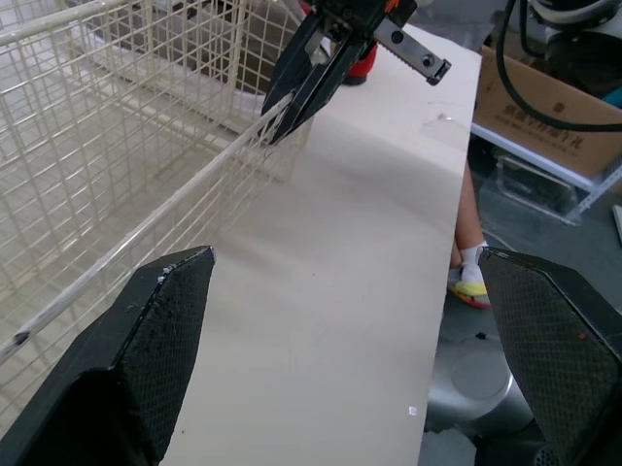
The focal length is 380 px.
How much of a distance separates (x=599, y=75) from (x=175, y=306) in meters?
0.340

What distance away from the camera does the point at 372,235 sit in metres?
0.314

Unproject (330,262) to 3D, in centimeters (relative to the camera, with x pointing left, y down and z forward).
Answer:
(-1.5, 2.3, 28.5)

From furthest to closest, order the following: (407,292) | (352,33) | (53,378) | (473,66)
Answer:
(473,66)
(407,292)
(352,33)
(53,378)

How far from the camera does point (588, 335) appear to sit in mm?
62

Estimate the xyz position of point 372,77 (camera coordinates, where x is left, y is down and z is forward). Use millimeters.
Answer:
(-80, -198, 490)

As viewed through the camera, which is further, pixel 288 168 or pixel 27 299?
pixel 288 168

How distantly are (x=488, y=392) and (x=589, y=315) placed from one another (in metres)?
0.353

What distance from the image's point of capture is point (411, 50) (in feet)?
0.723

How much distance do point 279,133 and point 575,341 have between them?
8.72 inches

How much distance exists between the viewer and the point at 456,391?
1.242 ft

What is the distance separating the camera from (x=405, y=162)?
1.286 ft

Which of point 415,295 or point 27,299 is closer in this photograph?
point 27,299

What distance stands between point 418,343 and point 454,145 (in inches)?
10.55

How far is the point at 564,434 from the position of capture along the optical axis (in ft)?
0.222

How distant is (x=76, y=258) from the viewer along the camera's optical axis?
0.237 m

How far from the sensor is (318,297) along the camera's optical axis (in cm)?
26.3

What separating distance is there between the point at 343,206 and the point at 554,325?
259 millimetres

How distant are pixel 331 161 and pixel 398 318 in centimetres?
16.2

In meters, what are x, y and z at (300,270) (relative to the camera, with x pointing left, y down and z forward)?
(0.007, 0.028, 0.273)

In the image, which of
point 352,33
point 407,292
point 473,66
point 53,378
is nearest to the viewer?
point 53,378

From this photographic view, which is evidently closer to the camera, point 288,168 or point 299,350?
point 299,350

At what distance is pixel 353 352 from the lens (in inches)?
9.59
